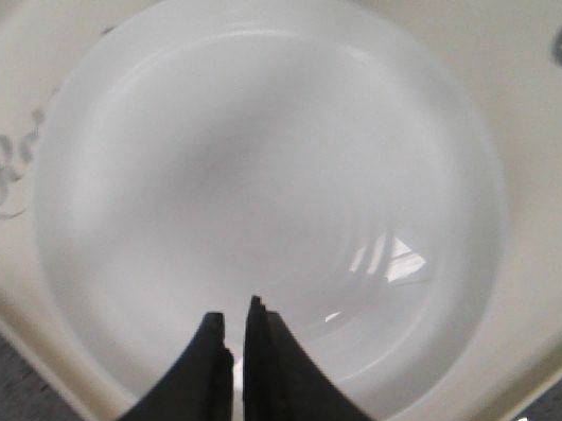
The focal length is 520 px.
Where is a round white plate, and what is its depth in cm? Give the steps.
Pixel: (281, 151)
Edges: (34, 182), (503, 222)
Size in pixels = sqrt((503 - 34)**2 + (222 - 182)**2) = 471 px
True size ~ 18.6 cm
Distance = focal length * true size / size in pixels = 520 * 18.6 / 471 = 20.5 cm
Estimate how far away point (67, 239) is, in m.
0.212
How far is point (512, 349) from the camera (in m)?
0.212
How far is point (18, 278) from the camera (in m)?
0.230
